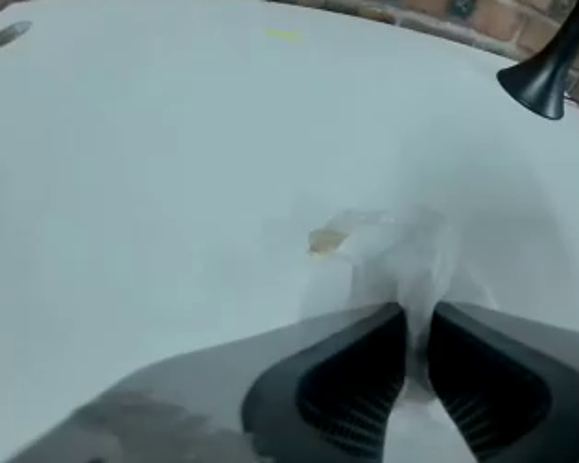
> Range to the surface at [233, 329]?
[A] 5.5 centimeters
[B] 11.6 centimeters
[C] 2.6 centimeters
[B]
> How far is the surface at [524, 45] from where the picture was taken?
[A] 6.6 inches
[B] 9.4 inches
[B]
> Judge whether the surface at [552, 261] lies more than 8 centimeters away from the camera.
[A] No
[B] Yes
[B]
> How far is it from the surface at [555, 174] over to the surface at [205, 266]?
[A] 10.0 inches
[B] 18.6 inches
[A]
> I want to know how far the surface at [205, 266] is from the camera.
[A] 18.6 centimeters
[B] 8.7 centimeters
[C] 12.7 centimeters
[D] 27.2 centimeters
[C]
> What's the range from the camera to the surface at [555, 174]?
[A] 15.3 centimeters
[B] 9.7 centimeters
[A]
